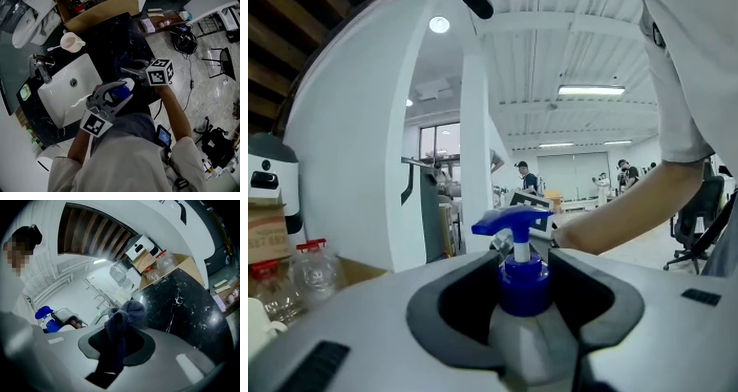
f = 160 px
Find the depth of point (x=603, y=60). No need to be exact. ~1.4 m
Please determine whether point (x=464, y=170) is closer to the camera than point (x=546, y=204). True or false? false
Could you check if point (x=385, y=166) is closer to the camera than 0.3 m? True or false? false
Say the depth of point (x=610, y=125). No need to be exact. ~3.4 m
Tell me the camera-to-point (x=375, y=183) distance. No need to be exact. ~0.6 m
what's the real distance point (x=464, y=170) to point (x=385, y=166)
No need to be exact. ~0.8 m
